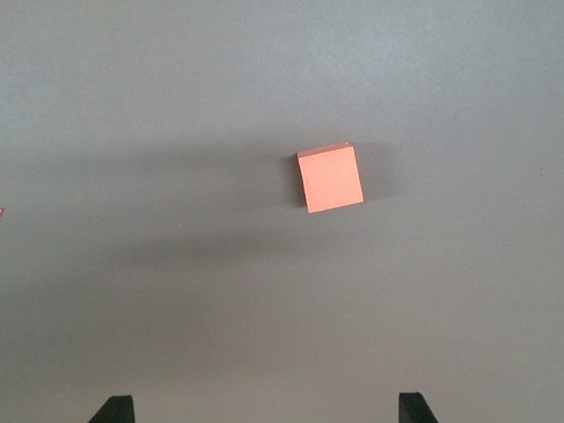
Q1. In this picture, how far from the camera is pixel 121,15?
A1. ~49.2 cm.

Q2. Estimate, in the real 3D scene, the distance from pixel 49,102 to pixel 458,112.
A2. ~45.9 cm.

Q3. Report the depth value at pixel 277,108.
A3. ~50.9 cm.

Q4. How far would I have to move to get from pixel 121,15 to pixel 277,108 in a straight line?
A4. ~19.1 cm.

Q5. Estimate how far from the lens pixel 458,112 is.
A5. ~50.1 cm.

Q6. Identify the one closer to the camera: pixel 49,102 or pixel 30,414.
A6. Pixel 49,102.

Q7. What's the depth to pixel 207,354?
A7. ~58.7 cm.

